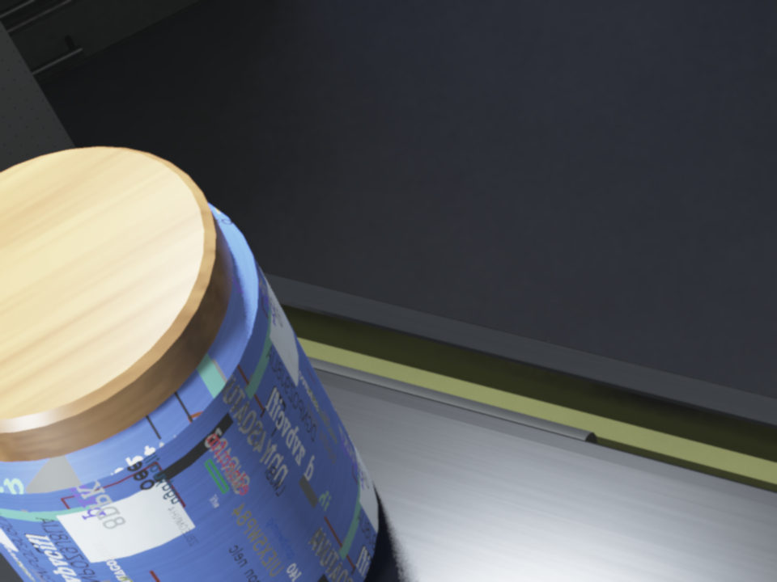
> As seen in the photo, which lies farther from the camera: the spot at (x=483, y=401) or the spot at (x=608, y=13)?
spot at (x=608, y=13)
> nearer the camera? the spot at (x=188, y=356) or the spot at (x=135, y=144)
spot at (x=188, y=356)
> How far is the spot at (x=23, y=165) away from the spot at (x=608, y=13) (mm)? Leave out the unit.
1890
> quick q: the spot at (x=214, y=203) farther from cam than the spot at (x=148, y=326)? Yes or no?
Yes.
